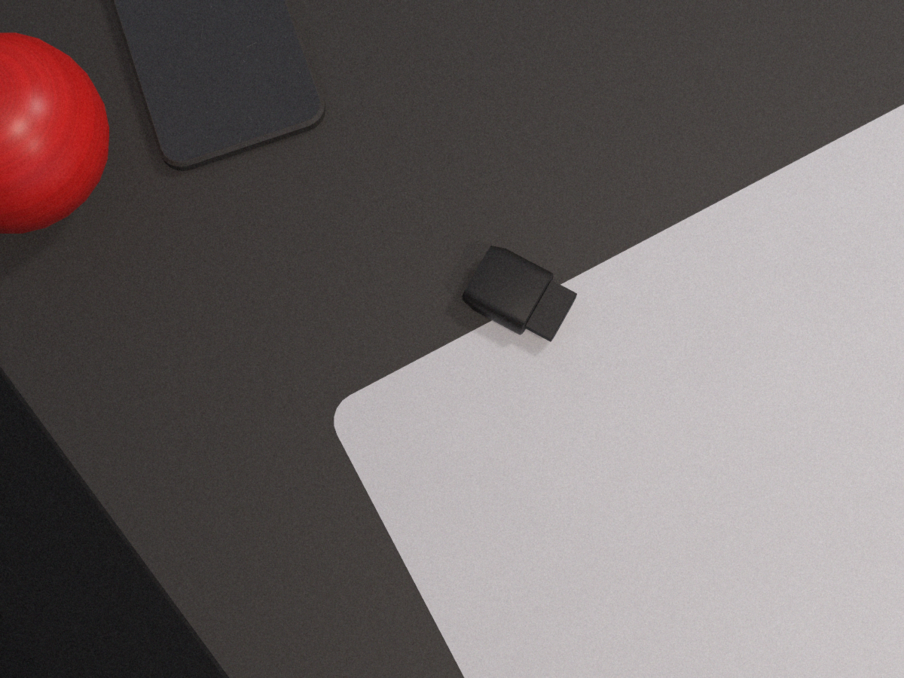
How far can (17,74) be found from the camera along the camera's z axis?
520mm

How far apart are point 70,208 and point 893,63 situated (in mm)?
371

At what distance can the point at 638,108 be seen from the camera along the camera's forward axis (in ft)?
1.945

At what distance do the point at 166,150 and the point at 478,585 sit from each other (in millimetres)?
235

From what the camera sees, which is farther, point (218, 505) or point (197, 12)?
point (197, 12)

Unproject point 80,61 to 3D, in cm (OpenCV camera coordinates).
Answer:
(-17.1, -12.8, 60.3)

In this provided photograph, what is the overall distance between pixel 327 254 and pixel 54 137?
0.409ft

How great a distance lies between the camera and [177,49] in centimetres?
59.5

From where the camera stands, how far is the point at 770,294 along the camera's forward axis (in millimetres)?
569

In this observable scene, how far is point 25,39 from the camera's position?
0.536 metres

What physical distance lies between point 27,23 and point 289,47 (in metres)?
0.125

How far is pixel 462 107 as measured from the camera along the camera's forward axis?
0.594 m

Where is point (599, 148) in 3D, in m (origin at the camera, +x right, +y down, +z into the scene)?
(0.066, -0.085, 0.588)

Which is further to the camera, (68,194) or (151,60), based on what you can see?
(151,60)

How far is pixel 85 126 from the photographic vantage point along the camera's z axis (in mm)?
535

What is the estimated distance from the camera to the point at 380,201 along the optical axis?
583 mm
